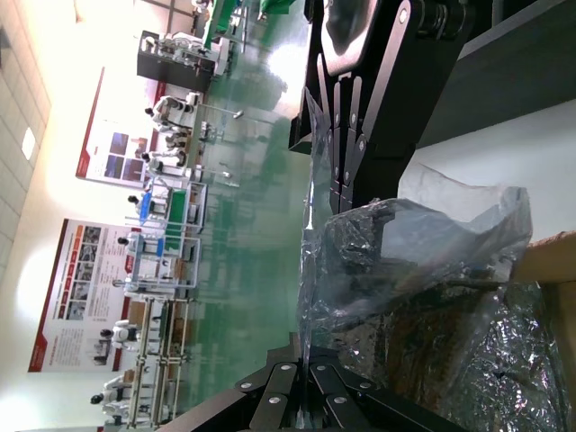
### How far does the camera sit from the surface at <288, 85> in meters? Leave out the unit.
3.78

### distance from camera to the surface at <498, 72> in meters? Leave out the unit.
0.32

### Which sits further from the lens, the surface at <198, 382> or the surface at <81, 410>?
surface at <81, 410>

